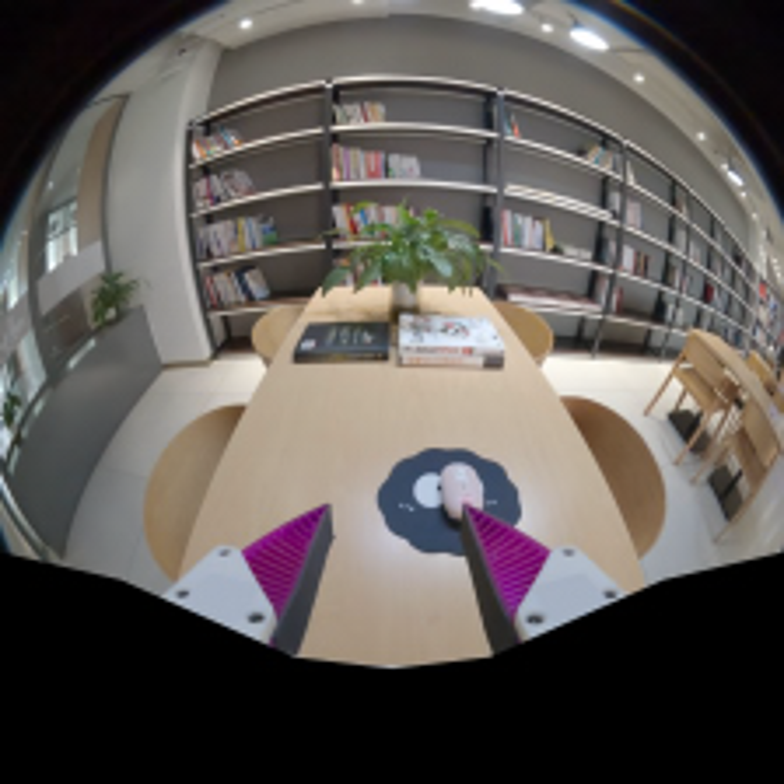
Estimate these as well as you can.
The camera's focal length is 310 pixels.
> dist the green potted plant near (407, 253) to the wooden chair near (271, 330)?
61 centimetres.
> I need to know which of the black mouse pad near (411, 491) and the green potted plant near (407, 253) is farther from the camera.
The green potted plant.
